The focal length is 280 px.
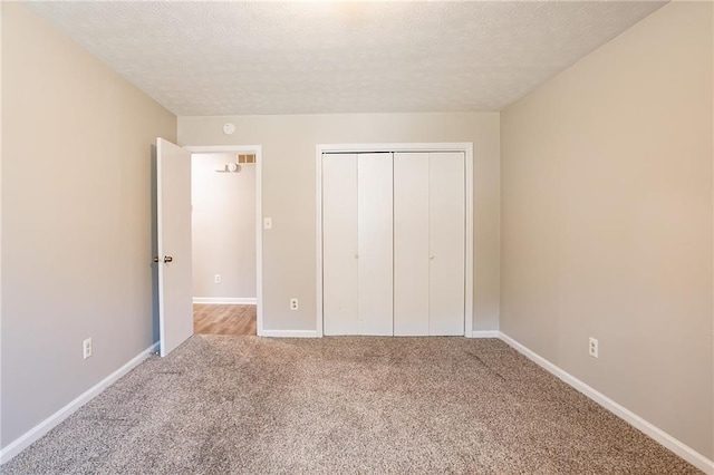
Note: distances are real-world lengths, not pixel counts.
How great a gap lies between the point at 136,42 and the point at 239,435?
2358mm

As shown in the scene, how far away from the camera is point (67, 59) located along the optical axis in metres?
1.68

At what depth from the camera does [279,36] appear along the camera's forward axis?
1633mm

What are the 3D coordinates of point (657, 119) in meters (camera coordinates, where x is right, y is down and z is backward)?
(1.55, -0.61, -1.46)

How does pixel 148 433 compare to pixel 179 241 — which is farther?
pixel 179 241

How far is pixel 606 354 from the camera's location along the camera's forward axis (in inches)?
68.9

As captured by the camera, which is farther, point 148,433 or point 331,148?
point 331,148

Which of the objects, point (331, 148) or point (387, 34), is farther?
point (331, 148)

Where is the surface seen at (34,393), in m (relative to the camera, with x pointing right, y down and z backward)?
(-1.70, 0.82, -1.49)

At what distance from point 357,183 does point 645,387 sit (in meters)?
2.47

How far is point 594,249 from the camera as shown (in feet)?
5.96

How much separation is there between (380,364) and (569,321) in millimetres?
1432

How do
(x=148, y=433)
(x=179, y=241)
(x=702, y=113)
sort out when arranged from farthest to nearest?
(x=179, y=241) > (x=148, y=433) > (x=702, y=113)

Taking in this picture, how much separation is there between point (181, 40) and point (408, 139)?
1.94m

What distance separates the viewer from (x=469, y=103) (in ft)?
8.47

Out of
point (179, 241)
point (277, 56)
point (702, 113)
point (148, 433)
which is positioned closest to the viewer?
point (702, 113)

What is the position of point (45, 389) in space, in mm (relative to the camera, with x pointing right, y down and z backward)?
(-1712, 836, -1548)

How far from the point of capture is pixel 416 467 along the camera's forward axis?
51.8 inches

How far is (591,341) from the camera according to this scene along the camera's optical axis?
6.06 feet

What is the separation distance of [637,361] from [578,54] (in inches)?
74.8

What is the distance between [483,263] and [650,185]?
1.50m

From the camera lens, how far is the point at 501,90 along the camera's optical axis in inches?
92.1

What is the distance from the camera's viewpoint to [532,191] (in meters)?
2.37
